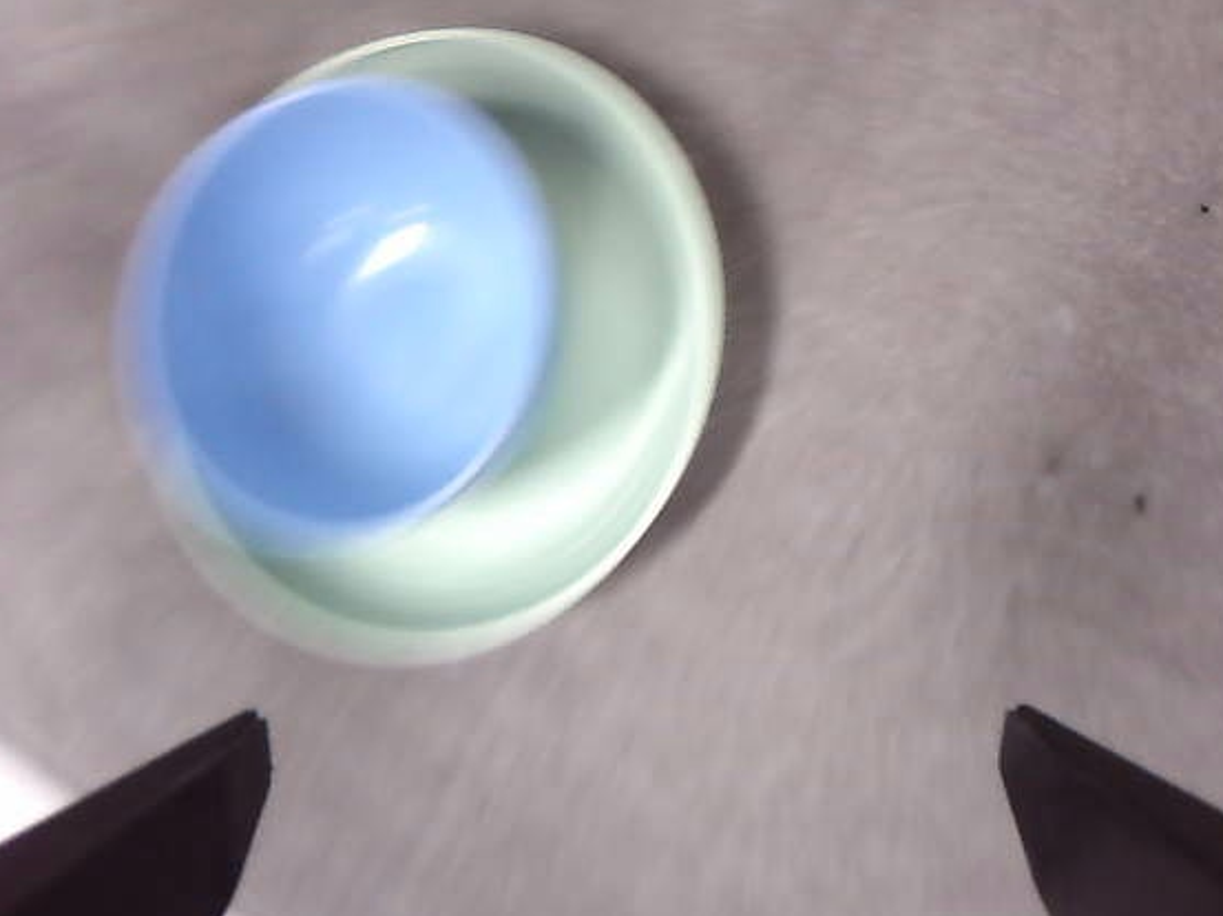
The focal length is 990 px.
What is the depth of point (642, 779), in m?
0.306
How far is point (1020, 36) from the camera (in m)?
0.288
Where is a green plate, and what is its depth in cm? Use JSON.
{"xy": [447, 587], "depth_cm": 32.1}
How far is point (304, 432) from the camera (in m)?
0.330
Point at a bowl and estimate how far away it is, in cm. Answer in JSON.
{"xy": [339, 304], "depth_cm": 33.6}
